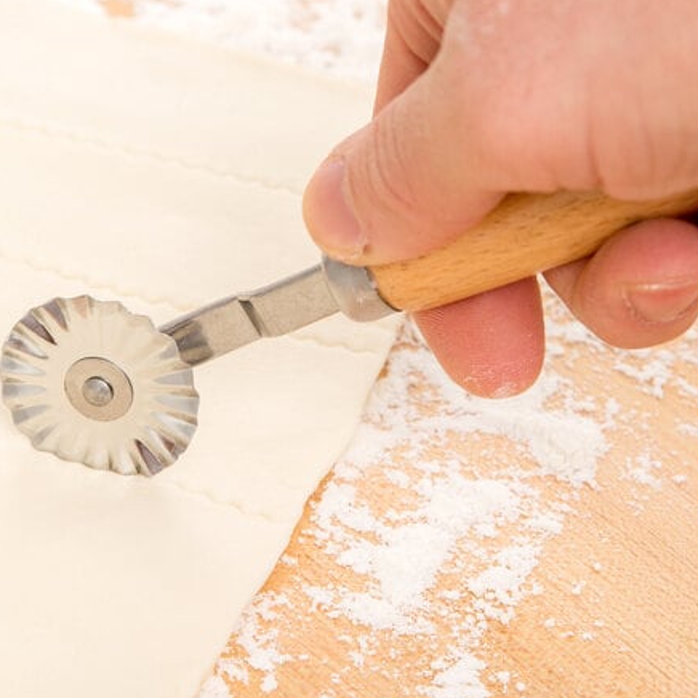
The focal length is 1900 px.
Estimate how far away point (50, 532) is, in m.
0.37
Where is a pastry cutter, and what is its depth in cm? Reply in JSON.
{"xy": [149, 370], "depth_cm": 37.2}
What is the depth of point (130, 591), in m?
0.36
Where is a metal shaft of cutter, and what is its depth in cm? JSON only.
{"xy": [276, 311], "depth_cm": 35.6}
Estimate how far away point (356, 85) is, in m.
0.47
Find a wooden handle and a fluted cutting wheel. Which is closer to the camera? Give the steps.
Wooden handle: pixel (521, 244), depth ≈ 33.9 cm
Fluted cutting wheel: pixel (98, 386), depth ≈ 37.4 cm
Depths: 33.9 < 37.4
Answer: wooden handle
